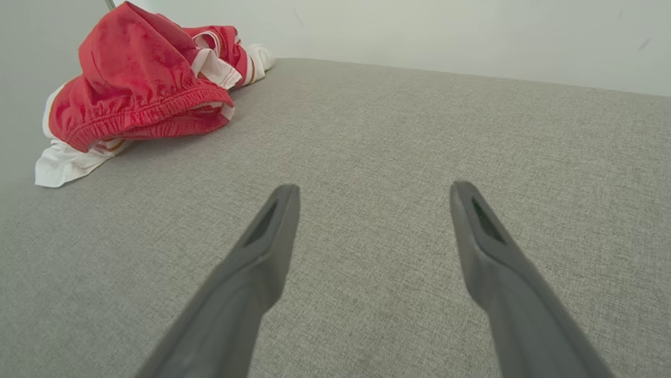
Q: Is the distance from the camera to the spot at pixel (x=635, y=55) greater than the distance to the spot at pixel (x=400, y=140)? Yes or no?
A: Yes.
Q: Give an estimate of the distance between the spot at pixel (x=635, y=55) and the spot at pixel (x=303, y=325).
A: 51.7 cm.
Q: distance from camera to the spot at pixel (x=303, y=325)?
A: 20.1 cm.
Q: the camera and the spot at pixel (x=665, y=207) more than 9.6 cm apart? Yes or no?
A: Yes.
